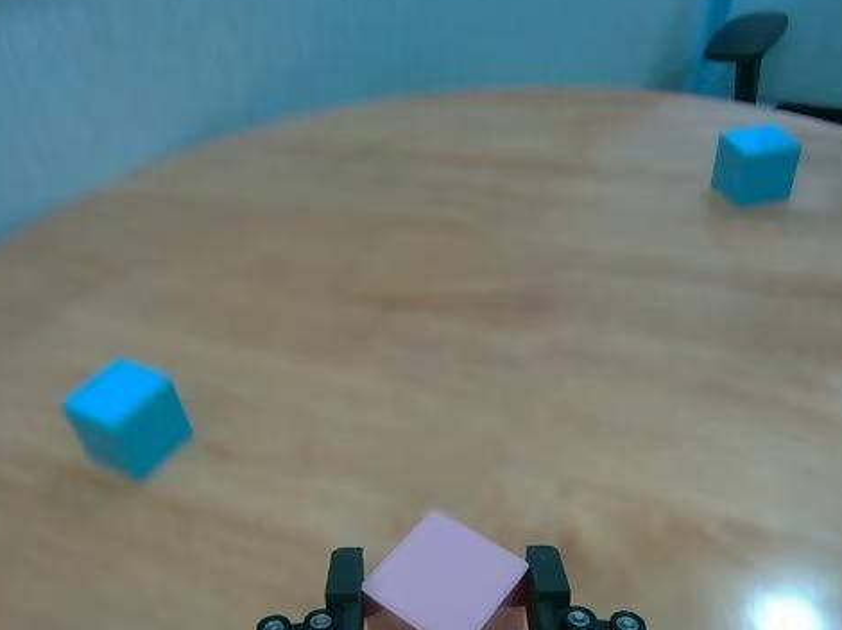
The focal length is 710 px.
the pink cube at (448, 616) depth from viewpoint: 6.4 in
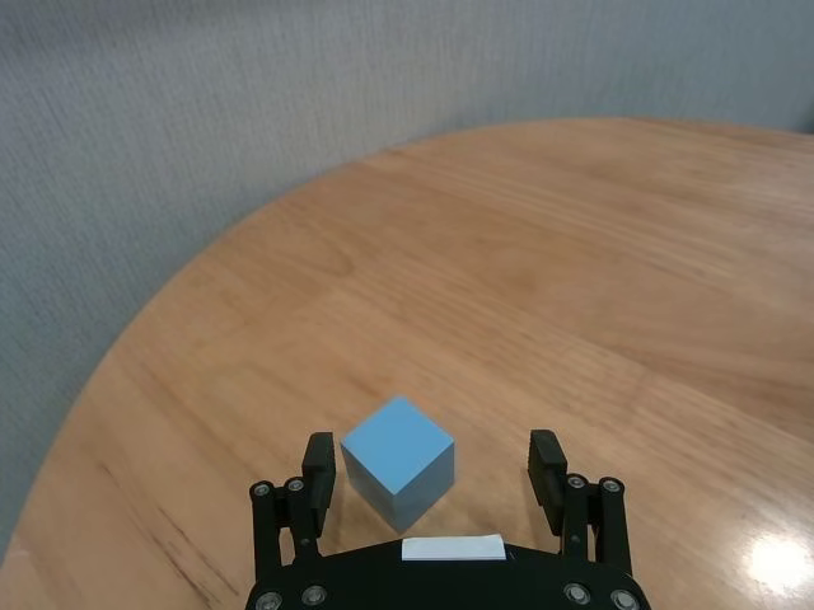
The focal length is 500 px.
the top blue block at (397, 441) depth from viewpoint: 7.0 in
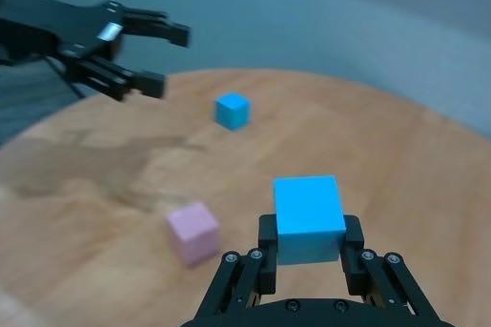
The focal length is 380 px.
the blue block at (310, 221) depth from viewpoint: 6.3 in
